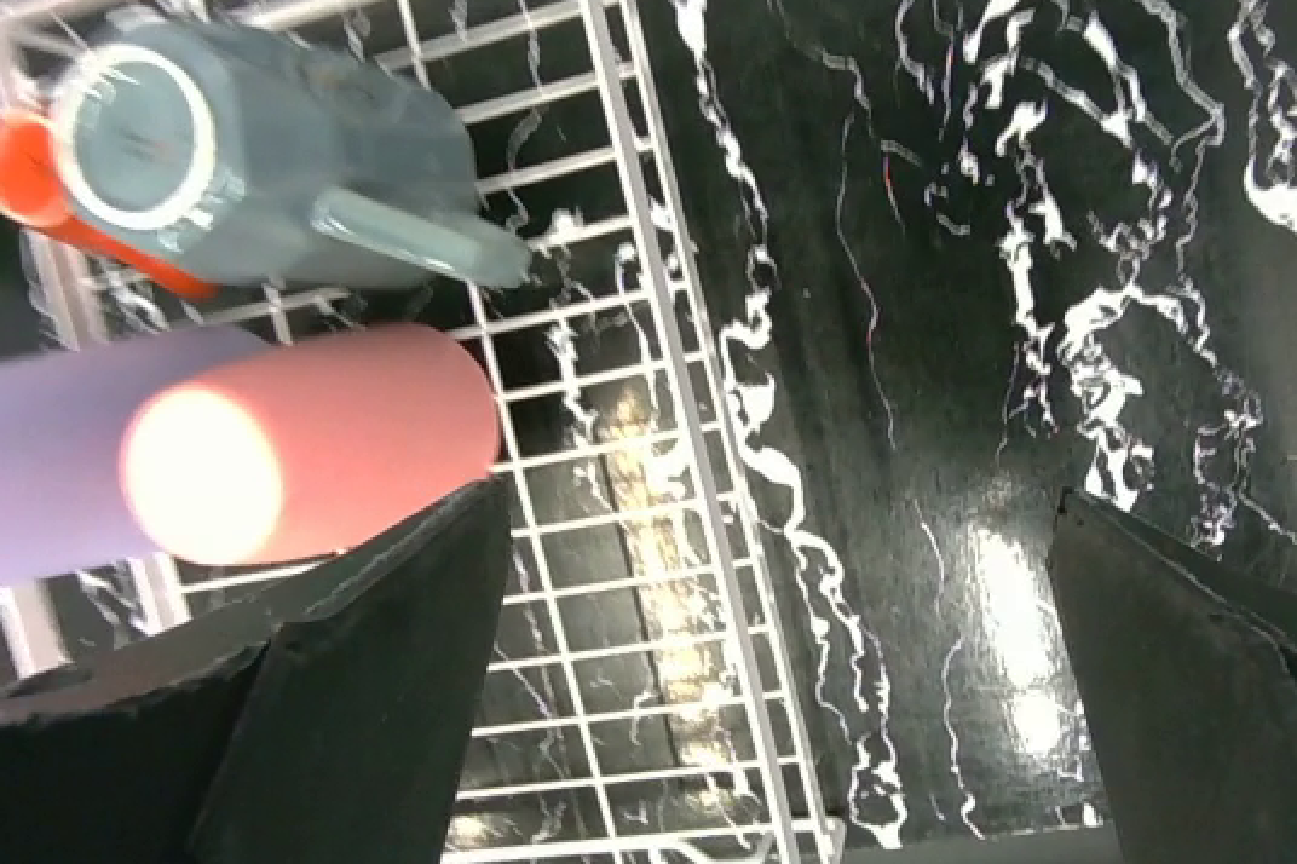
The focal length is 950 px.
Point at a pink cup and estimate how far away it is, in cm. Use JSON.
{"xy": [286, 453], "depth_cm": 26.5}
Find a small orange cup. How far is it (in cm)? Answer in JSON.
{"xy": [35, 199], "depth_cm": 32.1}
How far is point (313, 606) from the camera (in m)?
0.097
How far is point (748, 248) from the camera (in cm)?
38.5
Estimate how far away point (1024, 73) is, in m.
0.359
